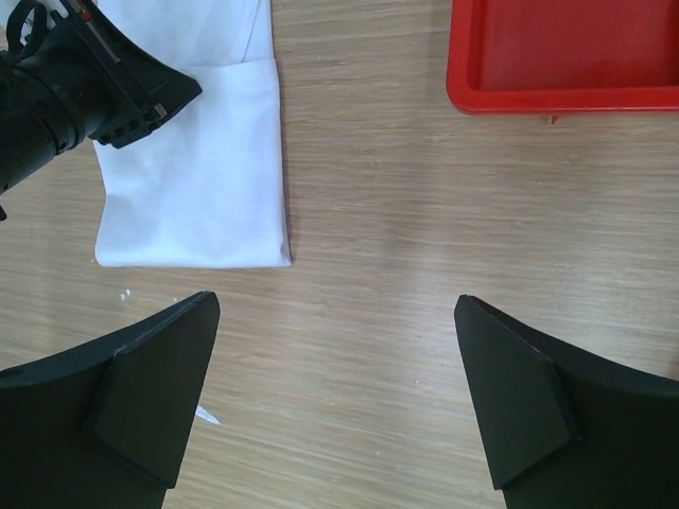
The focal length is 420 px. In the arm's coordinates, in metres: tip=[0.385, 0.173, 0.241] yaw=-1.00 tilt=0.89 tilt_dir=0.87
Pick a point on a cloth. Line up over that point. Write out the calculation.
Cloth: pixel (194, 191)
Where the gripper would land: (425, 267)
Offset right in the image ≈ -0.222 m
Offset up in the image ≈ 0.070 m
Image right, in the arm's axes = (cos(yaw), sin(yaw)) = (cos(-1.00), sin(-1.00)) = (0.540, -0.841)
Image up, in the arm's axes = (-sin(yaw), cos(yaw)) = (0.841, 0.540)
Move = offset right · image right + offset up · image up = -0.222 · (0.540, -0.841) + 0.070 · (0.841, 0.540) = (-0.061, 0.225) m
Goal = tip + move = (0.385, 0.173) + (-0.061, 0.225) = (0.324, 0.398) m
Distance to move = √((-0.061)² + 0.225²) = 0.233 m
Lined up already (within 0.02 m)? 0.233 ≥ 0.02, so no
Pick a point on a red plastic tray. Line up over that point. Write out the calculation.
Red plastic tray: pixel (550, 57)
Where the gripper would land: (425, 267)
Offset right in the image ≈ 0.094 m
Offset up in the image ≈ 0.165 m
Image right, in the arm's axes = (cos(yaw), sin(yaw)) = (cos(-1.00), sin(-1.00)) = (0.540, -0.841)
Image up, in the arm's axes = (-sin(yaw), cos(yaw)) = (0.841, 0.540)
Move = offset right · image right + offset up · image up = 0.094 · (0.540, -0.841) + 0.165 · (0.841, 0.540) = (0.190, 0.010) m
Goal = tip + move = (0.385, 0.173) + (0.190, 0.010) = (0.575, 0.183) m
Distance to move = √(0.190² + 0.010²) = 0.190 m
Lined up already (within 0.02 m)? 0.190 ≥ 0.02, so no
